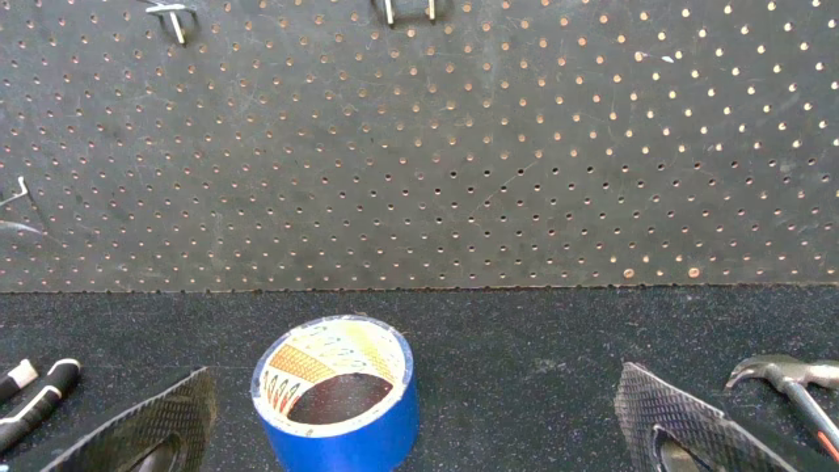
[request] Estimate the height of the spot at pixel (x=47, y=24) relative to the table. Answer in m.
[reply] 0.229
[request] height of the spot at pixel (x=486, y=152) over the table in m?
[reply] 0.120
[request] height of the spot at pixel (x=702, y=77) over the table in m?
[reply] 0.164
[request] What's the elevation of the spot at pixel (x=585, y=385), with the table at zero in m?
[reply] 0.000
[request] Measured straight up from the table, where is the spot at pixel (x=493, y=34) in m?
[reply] 0.199
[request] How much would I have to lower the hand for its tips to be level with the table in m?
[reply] 0.154
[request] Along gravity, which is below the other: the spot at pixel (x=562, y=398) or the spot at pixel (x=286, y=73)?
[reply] spot at pixel (x=562, y=398)
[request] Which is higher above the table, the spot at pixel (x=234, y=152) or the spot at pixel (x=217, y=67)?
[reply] spot at pixel (x=217, y=67)
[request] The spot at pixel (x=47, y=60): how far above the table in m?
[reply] 0.205
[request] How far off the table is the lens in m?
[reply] 0.231
